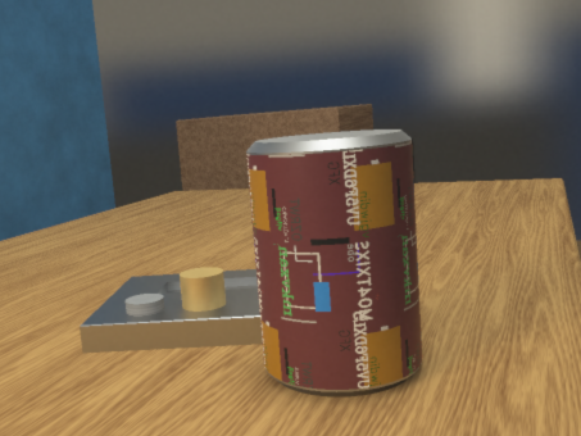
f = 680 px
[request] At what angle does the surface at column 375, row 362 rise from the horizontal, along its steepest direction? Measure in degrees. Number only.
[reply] 90
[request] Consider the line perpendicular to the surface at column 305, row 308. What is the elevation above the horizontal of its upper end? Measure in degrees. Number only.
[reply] 0
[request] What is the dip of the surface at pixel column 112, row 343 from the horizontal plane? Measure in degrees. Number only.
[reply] 90
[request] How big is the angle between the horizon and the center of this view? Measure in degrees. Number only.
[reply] 9
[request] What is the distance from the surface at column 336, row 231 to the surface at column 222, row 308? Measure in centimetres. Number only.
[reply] 13
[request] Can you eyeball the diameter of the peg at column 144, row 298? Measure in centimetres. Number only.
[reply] 2
